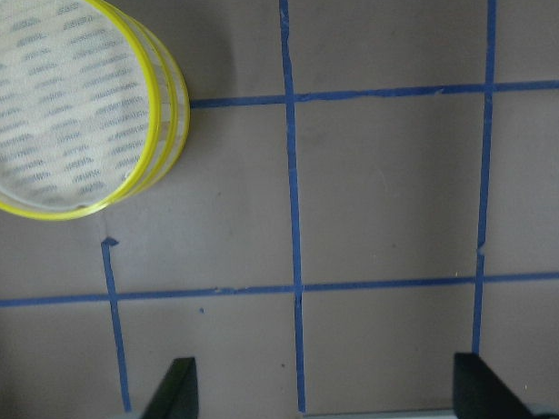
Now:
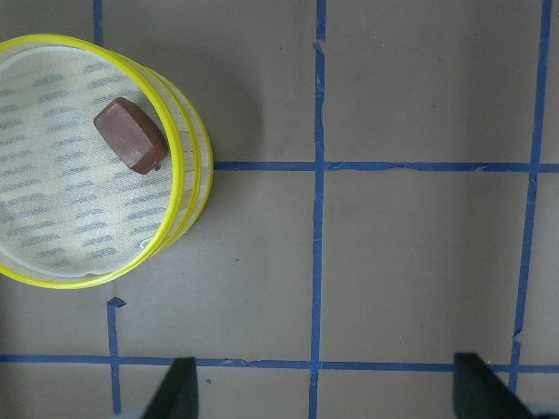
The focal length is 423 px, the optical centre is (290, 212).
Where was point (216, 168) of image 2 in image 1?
[193, 106]
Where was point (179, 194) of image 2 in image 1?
[157, 124]
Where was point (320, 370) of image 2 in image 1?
[303, 293]
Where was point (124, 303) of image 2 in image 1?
[117, 241]
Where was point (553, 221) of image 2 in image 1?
[508, 138]
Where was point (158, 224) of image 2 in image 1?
[140, 155]
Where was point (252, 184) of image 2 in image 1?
[227, 121]
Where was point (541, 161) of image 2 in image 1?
[495, 80]
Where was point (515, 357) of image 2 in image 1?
[480, 269]
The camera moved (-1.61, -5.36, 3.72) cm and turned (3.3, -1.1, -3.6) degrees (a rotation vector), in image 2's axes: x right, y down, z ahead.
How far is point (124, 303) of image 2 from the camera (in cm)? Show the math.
In image 1: (117, 241)
Lens distortion: small
Without the rotation = (117, 241) rotated by (-3.3, 1.1, 3.6) degrees = (123, 255)
Parallax in y = 255 - 303 = -48 px
Pixels from centre = 255 - 212 = 43 px
Depth = (focal length · move down - pixels from centre · move ahead) / parallax = (423 · (-5.36) - 43 · 3.72) / (-48) = (-2267.28 - 159.96) / (-48) = -2427.24 / (-48) = 50.6 cm
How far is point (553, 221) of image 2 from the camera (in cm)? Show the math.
In image 1: (508, 138)
Lens distortion: small
Without the rotation = (508, 138) rotated by (-3.3, 1.1, 3.6) degrees = (520, 176)
Parallax in y = 176 - 221 = -45 px
Pixels from centre = 176 - 212 = -36 px
Depth = (focal length · move down - pixels from centre · move ahead) / parallax = (423 · (-5.36) - (-36) · 3.72) / (-45) = (-2267.28 - (-133.92)) / (-45) = -2133.36 / (-45) = 47.4 cm
